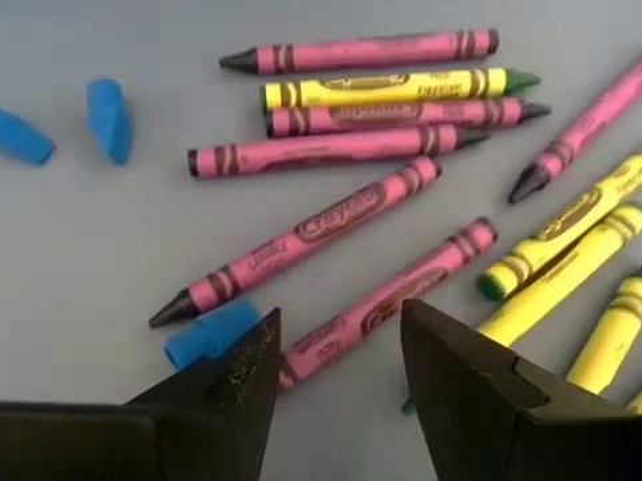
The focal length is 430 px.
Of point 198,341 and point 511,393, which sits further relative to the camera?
point 198,341

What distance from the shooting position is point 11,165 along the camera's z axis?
0.398 feet

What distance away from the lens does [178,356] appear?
101mm

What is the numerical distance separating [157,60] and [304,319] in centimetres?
9.7

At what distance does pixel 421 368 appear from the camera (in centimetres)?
9.0

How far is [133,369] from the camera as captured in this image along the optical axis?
0.107m

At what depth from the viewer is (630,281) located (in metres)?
0.127

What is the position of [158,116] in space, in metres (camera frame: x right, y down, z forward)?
(-0.051, -0.039, 0.132)

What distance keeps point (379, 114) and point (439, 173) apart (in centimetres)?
2.6

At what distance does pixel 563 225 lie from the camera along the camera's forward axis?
129 millimetres

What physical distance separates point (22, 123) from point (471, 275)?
0.137 m

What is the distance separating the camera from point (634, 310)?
12.1cm

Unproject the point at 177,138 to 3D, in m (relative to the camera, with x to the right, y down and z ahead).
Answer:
(-0.044, -0.031, 0.131)

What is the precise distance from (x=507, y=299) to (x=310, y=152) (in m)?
0.070

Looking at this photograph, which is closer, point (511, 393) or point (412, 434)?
point (511, 393)

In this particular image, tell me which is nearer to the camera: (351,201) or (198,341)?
(198,341)

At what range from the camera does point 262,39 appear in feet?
0.482

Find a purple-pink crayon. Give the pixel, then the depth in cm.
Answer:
(387, 306), 11.5 cm
